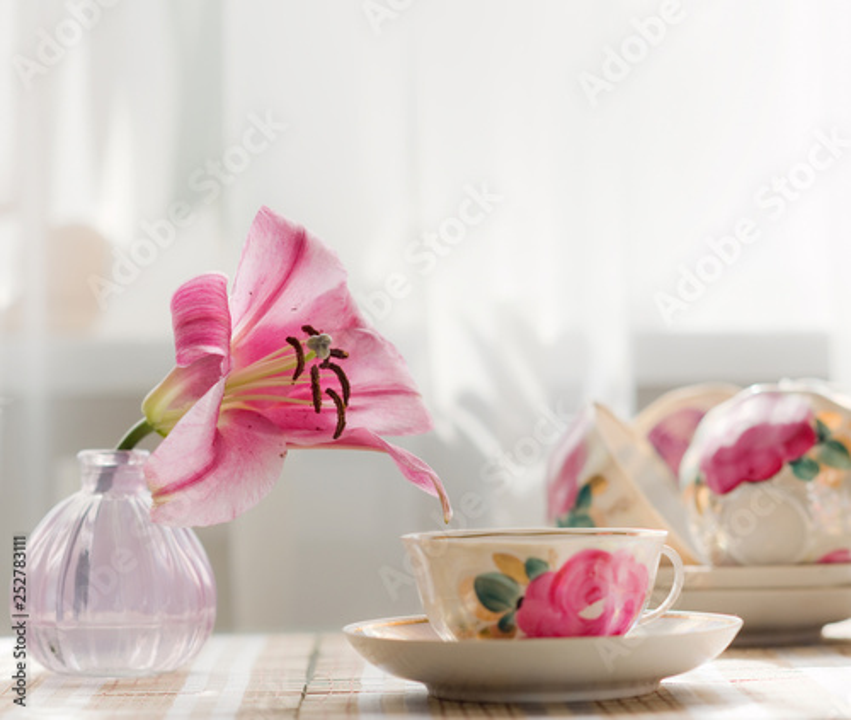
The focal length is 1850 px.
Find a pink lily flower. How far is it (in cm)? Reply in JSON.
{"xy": [273, 382], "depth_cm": 69.2}
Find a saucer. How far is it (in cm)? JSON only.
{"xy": [545, 659], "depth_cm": 63.5}
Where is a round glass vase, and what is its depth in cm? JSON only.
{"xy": [114, 579], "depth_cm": 72.9}
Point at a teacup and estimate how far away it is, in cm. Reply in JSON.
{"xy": [538, 579], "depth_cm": 65.4}
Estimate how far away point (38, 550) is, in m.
0.740
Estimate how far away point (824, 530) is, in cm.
85.9
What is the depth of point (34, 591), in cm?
73.4
